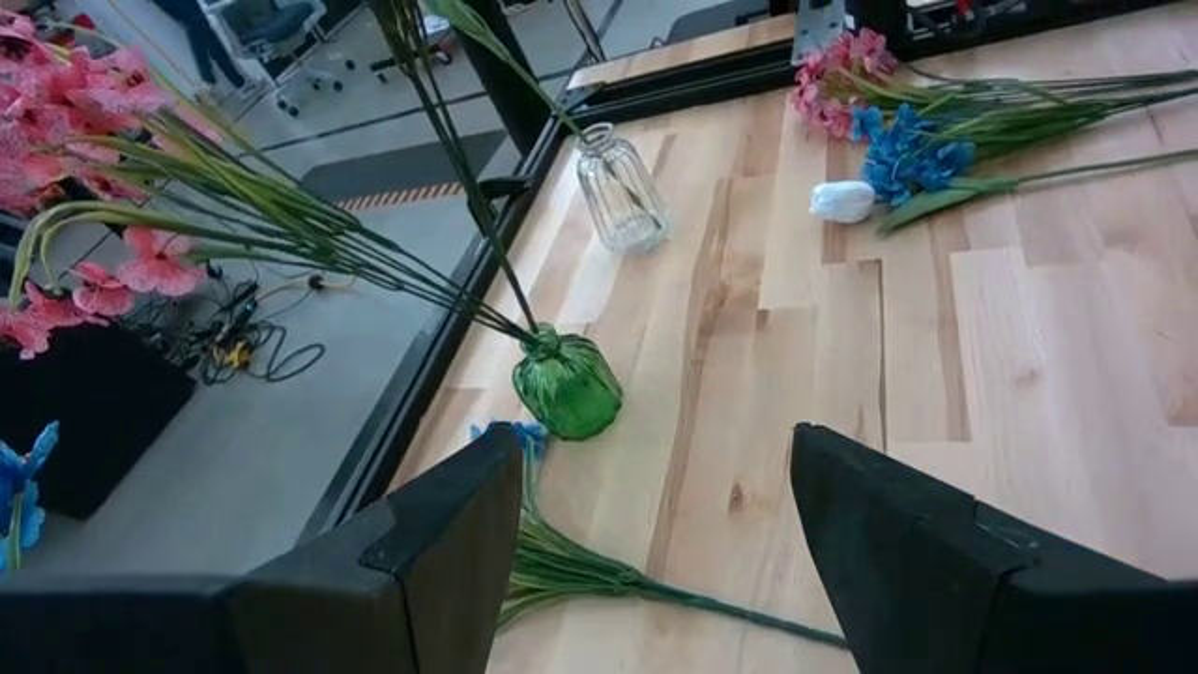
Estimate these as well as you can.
Prompt: How wide does the hand have to open to take the green vase located at (x=564, y=380)?
Response: 8.3 cm, roughly.

